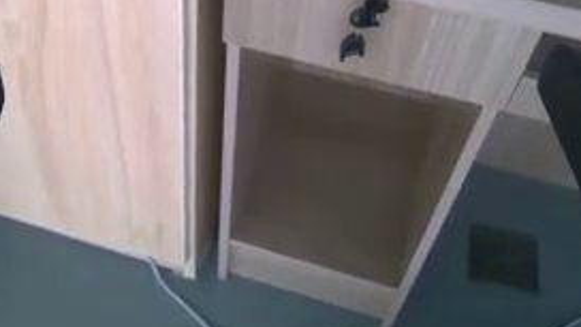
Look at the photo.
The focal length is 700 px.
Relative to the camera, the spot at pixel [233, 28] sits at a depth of 67.2 centimetres.
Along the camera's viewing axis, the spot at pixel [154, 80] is 73.2 centimetres out.
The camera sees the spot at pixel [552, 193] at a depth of 124.9 centimetres.
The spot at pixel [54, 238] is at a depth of 108.0 centimetres.
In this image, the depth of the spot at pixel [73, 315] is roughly 102.1 centimetres.
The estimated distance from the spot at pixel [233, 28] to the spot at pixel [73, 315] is 56.2 centimetres.
